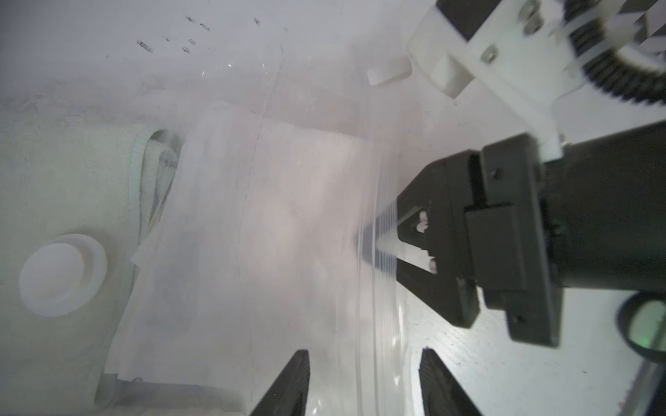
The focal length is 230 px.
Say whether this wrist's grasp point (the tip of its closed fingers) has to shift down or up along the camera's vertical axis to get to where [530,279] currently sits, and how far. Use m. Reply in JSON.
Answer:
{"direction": "up", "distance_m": 0.029}

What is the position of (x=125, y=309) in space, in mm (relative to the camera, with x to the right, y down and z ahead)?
(-170, 68, 180)

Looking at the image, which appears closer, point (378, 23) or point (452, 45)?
point (452, 45)

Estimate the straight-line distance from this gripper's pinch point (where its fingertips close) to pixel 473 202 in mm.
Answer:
76

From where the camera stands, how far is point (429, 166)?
0.117 metres

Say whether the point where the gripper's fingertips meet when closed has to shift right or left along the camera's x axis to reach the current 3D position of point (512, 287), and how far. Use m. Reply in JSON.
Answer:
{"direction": "right", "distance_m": 0.061}

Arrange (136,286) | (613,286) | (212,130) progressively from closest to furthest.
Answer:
(613,286) < (136,286) < (212,130)

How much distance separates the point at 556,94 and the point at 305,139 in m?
0.152

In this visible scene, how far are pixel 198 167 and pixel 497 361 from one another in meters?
0.281

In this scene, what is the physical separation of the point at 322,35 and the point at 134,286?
27.5 centimetres

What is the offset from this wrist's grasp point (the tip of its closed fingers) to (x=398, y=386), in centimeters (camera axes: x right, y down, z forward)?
(4.1, 7.2, 8.3)

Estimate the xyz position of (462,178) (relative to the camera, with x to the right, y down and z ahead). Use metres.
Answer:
(0.051, -0.015, 0.100)

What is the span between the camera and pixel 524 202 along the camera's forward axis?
0.082 m

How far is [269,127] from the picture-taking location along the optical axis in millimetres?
199

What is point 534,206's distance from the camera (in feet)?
0.262

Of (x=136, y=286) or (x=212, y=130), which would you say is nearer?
(x=136, y=286)

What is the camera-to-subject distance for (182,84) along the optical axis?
228 mm

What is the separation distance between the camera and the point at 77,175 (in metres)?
0.203

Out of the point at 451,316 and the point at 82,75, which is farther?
the point at 82,75

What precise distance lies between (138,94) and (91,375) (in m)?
0.227

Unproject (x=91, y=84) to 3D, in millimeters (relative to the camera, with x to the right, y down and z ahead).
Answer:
(-247, -121, 228)

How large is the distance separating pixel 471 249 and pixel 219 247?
0.559 ft

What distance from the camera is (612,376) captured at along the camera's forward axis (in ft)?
0.592

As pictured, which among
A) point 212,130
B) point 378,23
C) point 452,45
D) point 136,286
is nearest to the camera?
point 452,45

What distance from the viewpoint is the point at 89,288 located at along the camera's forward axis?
0.183m

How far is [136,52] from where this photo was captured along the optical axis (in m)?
0.237
